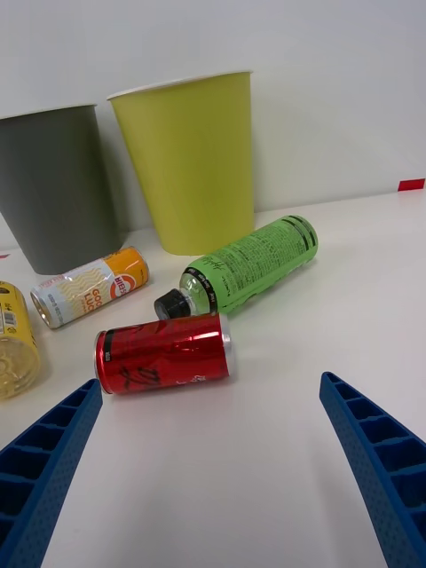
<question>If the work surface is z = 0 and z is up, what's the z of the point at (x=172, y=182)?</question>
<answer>113 mm</answer>
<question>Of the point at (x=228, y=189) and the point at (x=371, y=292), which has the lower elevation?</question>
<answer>The point at (x=371, y=292)</answer>
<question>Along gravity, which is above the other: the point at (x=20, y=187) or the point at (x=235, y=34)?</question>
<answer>The point at (x=235, y=34)</answer>
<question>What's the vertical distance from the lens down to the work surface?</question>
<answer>201 mm</answer>
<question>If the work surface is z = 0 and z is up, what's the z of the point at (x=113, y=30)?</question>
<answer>321 mm</answer>
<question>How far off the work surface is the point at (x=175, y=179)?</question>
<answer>117 mm</answer>
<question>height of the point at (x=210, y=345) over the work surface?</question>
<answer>43 mm</answer>
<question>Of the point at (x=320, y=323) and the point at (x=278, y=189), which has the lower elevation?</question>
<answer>The point at (x=320, y=323)</answer>
